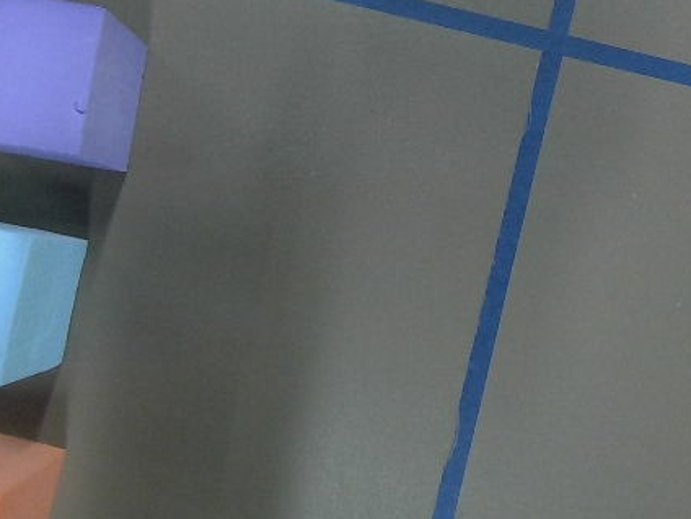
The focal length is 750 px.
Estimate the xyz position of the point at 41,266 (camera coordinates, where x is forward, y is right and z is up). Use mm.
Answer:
(315, -124, -3)

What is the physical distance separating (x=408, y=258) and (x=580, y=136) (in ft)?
0.334

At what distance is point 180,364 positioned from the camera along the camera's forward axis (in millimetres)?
362

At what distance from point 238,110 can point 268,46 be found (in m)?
0.034

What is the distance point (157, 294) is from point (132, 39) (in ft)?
0.384

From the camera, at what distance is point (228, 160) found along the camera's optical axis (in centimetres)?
35.9

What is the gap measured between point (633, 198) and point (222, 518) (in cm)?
24.7

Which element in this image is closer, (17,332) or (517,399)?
(17,332)

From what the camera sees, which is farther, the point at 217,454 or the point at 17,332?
the point at 217,454

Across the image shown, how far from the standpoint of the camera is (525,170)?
35.5 centimetres

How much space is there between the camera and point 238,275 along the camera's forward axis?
0.360 m

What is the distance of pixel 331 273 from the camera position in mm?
359

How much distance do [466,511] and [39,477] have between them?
0.631ft

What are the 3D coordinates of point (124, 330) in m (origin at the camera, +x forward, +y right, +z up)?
(0.362, -0.104, -0.033)

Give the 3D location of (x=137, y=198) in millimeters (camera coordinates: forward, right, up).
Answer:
(360, -98, 29)

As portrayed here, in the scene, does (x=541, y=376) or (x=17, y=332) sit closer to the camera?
(x=17, y=332)

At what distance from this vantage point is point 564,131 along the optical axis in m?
0.354

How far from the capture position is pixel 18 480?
318mm

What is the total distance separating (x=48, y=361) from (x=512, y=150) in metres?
0.234

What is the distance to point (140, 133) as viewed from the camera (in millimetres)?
359

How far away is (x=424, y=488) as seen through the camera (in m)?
0.360
